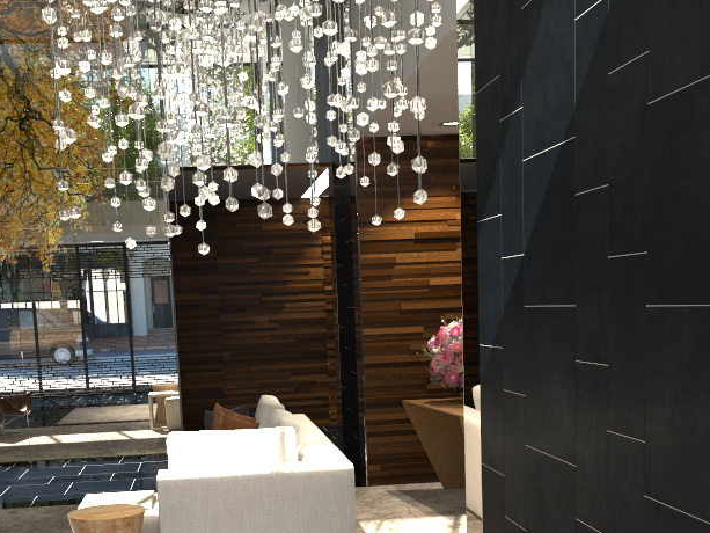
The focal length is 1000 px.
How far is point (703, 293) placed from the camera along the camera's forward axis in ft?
8.60

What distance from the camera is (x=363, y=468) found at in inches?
325

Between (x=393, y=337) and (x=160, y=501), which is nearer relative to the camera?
(x=160, y=501)

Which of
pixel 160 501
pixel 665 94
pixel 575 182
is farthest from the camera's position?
pixel 160 501

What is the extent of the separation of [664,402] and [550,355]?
3.05 ft

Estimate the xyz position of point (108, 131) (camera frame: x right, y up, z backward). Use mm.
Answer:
(-1998, 1066, -8354)

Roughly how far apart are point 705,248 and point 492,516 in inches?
87.4

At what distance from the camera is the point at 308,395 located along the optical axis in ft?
40.5

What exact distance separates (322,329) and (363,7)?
17.8 ft

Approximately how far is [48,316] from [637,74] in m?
7.12

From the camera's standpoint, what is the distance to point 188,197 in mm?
11865

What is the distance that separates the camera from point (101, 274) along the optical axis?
362 inches

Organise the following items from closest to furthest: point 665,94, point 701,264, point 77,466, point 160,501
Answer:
point 701,264 < point 665,94 < point 160,501 < point 77,466

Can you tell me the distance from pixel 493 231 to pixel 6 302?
19.6ft

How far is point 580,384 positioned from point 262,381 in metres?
9.07

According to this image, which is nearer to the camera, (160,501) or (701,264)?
(701,264)

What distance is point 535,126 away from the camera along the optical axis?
392 centimetres

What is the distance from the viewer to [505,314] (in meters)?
4.29

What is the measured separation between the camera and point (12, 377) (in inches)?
355

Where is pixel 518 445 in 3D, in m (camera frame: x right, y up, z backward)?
(0.68, -0.74, -4.11)

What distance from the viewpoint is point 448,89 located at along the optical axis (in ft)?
21.6

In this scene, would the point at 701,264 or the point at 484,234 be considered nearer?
the point at 701,264

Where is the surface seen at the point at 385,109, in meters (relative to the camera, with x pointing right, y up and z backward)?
(0.20, 1.03, -7.11)
